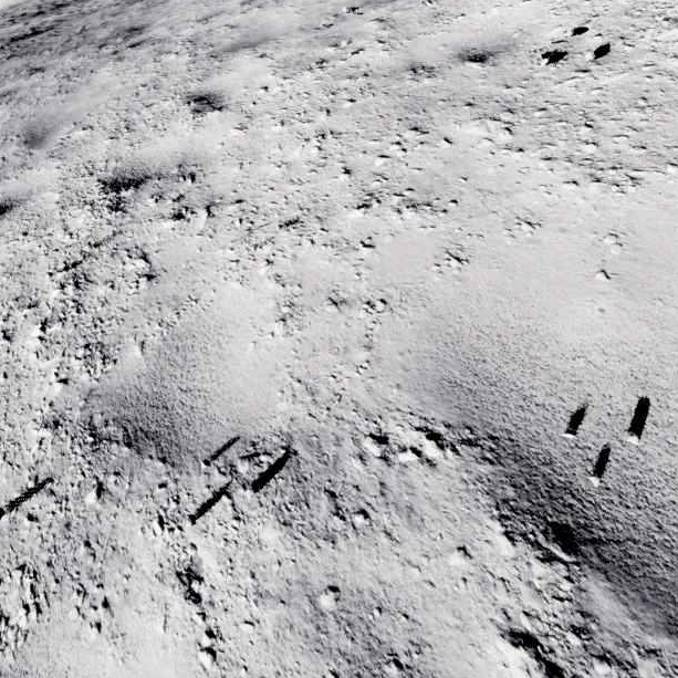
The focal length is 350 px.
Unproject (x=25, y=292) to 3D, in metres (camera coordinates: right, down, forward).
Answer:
(-2.17, -0.32, 2.45)

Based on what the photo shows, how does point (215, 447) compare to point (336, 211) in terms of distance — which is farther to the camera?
point (336, 211)

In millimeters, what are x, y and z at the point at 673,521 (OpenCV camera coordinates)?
(963, 527, 1019)

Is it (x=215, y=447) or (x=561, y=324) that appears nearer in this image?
(x=561, y=324)

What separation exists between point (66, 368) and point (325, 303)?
1.52 m

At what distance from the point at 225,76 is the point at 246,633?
4143 mm

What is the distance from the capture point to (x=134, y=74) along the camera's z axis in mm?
4426

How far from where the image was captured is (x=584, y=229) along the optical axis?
62.0 inches

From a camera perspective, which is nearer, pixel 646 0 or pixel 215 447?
pixel 215 447

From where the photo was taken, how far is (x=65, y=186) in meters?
3.11

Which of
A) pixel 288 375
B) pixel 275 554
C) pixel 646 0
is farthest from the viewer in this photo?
pixel 646 0

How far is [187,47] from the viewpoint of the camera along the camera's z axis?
14.7 ft

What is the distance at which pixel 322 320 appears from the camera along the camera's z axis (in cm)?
167

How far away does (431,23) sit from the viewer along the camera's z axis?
111 inches

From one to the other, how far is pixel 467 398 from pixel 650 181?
4.46 feet

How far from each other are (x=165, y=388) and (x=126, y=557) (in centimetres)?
70

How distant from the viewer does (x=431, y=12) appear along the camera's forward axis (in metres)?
2.85

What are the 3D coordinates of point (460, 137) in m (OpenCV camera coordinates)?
(0.70, -1.16, 2.07)

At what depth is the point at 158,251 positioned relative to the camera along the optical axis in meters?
2.28

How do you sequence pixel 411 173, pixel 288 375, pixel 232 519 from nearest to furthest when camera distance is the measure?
pixel 232 519 → pixel 288 375 → pixel 411 173

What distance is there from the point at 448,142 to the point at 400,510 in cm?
198

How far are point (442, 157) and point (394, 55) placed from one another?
52.4 inches

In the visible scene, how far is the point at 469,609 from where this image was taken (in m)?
1.02
